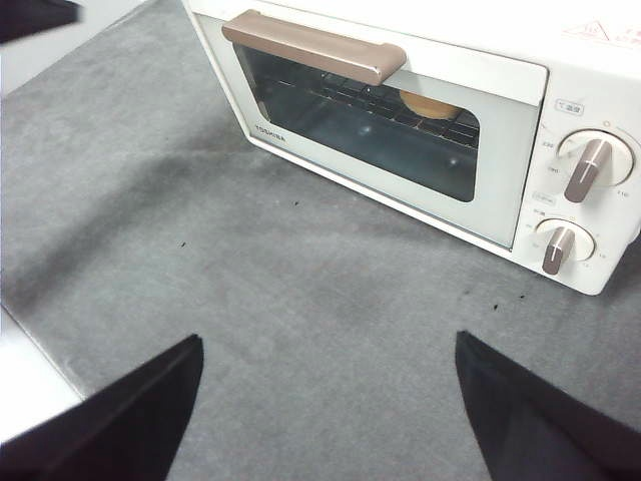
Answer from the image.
end effector lateral offset to the oven at (591, 261) (inches; count right as positive) ... 6.7
